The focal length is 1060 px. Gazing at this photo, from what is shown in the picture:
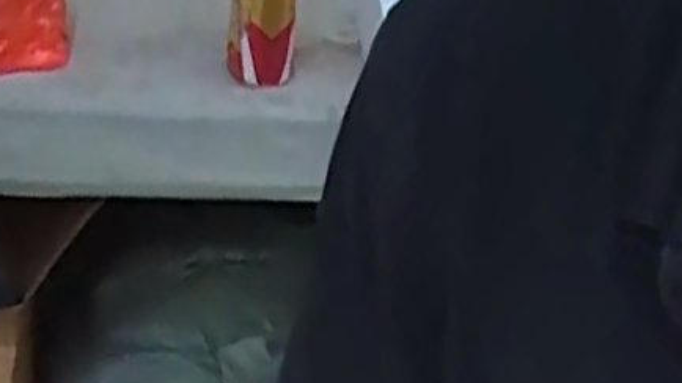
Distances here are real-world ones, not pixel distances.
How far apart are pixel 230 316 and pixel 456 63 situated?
1.154 m

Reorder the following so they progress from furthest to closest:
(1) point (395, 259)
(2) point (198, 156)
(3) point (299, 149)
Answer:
1. (3) point (299, 149)
2. (2) point (198, 156)
3. (1) point (395, 259)

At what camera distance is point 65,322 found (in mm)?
1422

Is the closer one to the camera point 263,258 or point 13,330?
point 13,330

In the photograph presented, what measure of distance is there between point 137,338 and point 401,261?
1.273 meters

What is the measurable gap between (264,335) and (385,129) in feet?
3.729

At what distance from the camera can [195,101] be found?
1217 mm

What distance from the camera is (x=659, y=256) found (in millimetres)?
226

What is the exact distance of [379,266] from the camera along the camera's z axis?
33.0cm

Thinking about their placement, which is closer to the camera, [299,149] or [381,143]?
[381,143]

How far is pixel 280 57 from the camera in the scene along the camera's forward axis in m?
1.140

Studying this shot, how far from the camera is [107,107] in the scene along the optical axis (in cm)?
110.4

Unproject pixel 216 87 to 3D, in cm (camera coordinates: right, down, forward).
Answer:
(-15.0, -12.5, 126.2)

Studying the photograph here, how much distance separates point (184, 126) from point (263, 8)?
0.589 feet

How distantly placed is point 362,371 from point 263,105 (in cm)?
79.0

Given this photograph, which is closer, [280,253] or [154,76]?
[154,76]

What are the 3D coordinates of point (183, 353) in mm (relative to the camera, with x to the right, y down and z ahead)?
(-211, 218, 1414)

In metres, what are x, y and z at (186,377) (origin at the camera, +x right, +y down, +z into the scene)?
(-0.206, 0.248, 1.410)

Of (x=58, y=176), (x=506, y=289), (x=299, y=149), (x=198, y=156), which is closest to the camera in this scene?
(x=506, y=289)

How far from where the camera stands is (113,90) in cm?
111.0

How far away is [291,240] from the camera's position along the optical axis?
144.0cm

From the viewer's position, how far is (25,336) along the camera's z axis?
1.272m

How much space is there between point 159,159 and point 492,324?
2.965 feet
